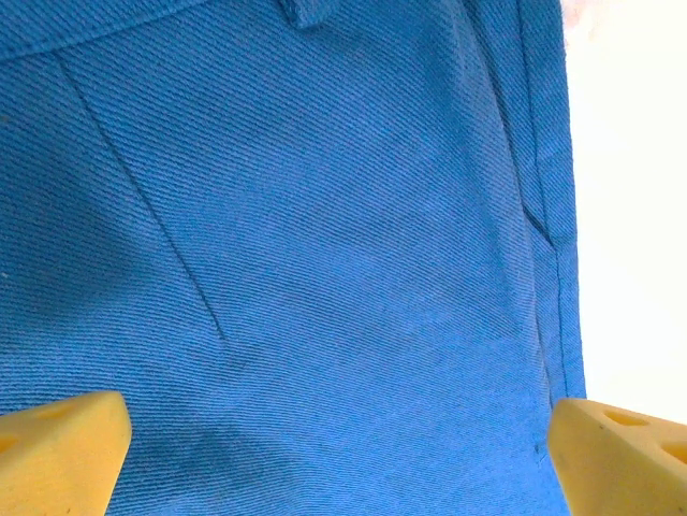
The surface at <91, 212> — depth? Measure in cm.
11.6 centimetres.

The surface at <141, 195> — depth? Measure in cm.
11.9 centimetres.

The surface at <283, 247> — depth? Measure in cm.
14.4 centimetres.

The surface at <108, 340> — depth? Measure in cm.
12.9 centimetres.

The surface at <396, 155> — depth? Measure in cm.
14.7 centimetres.

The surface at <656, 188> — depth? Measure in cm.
22.6 centimetres.

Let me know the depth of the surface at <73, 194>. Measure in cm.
11.3 centimetres.

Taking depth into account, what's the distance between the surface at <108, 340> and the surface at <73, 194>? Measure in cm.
4.5 centimetres.

